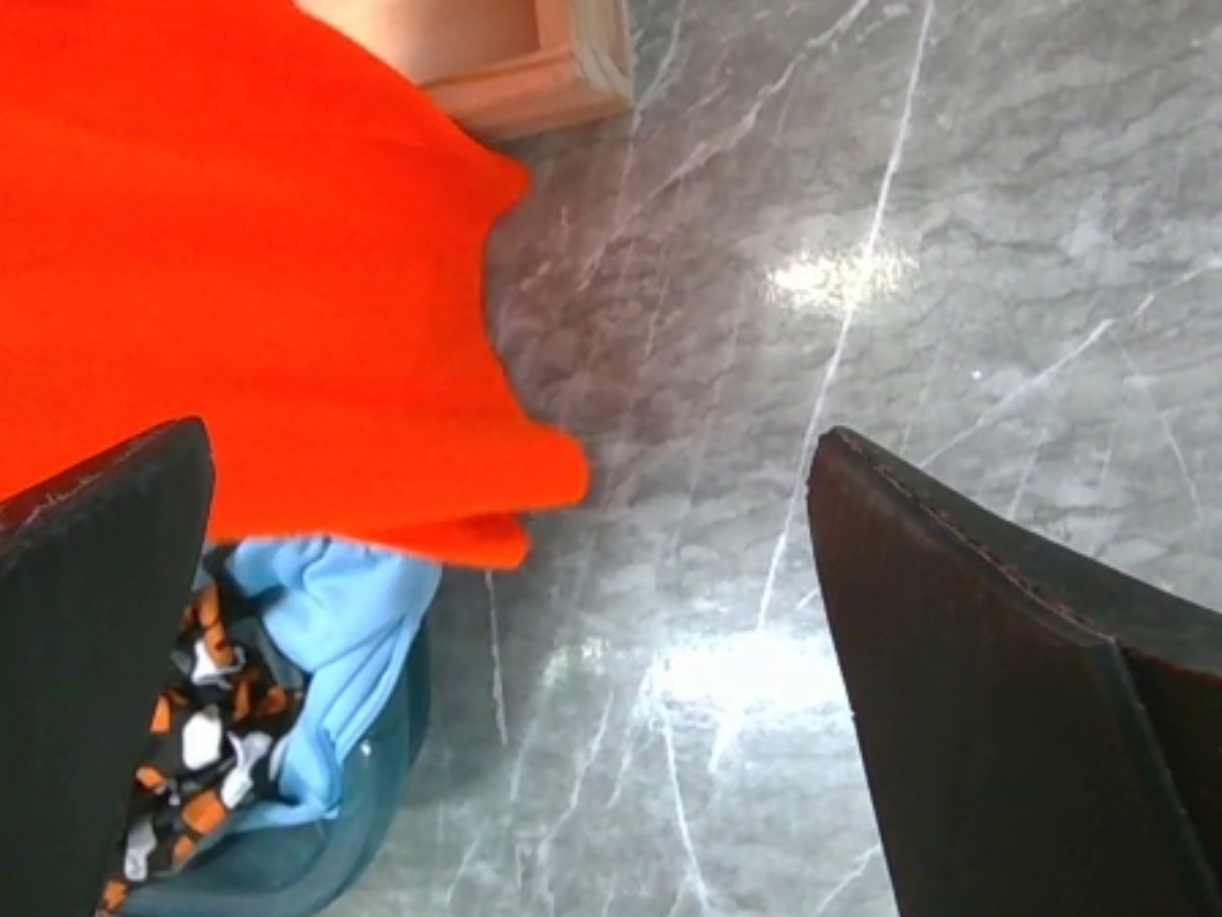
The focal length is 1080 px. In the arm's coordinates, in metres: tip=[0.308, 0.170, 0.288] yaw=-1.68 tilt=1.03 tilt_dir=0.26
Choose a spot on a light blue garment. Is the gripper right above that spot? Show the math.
Light blue garment: at (345, 604)
Spot straight below the gripper: (932, 405)
Offset right in the picture ≈ -0.187 m
Offset up in the picture ≈ -0.074 m
Picture right, in the arm's axes = (cos(yaw), sin(yaw)) = (cos(-1.68), sin(-1.68)) = (-0.109, -0.994)
Picture up, in the arm's axes = (-sin(yaw), cos(yaw)) = (0.994, -0.109)
Move = offset right * picture right + offset up * picture up = -0.187 * (-0.109, -0.994) + (-0.074) * (0.994, -0.109) = (-0.053, 0.194) m
New position = tip + move = (0.308, 0.170) + (-0.053, 0.194) = (0.255, 0.364) m
Distance to move = sqrt((-0.053)^2 + 0.194^2) = 0.201 m
Lined up (within 0.02 m)? 0.201 >= 0.02, so no
